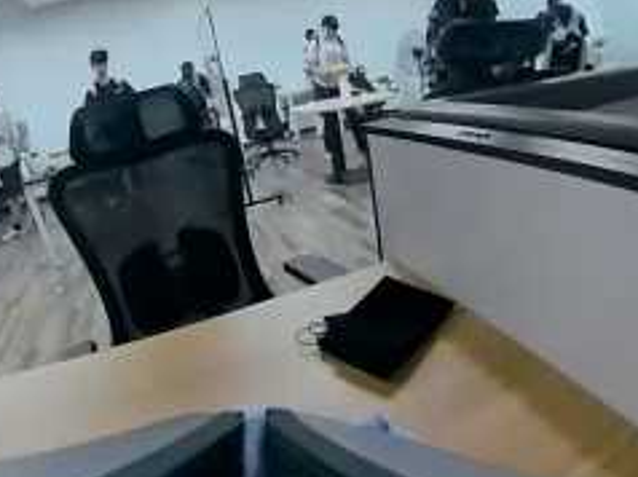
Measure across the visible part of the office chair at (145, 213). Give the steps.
Actual size ≈ 47.5 cm
Endpoints: (70, 237), (239, 184)
Size in the image = √((239 − 70)² + (237 − 184)²) = 177 px
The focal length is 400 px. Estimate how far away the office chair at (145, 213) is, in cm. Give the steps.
Depth = focal length × actual size ÷ size in the image = 400 × 47.5 ÷ 177 = 107.3 cm
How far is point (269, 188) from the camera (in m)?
4.090
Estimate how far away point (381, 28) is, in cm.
560.3
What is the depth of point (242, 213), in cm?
113.8
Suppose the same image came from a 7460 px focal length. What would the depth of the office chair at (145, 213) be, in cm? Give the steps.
Depth = focal length × actual size ÷ size in the image = 7460 × 47.5 ÷ 177 = 2002.0 cm
